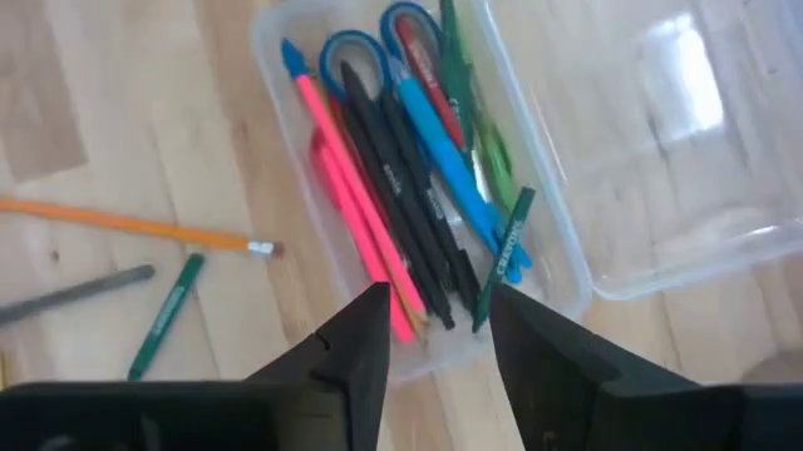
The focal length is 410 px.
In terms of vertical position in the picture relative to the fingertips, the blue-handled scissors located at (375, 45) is further up.
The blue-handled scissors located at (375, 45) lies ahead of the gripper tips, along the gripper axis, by 0.17 metres.
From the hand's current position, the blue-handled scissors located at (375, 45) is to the left.
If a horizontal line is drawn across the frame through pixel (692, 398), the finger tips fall above it.
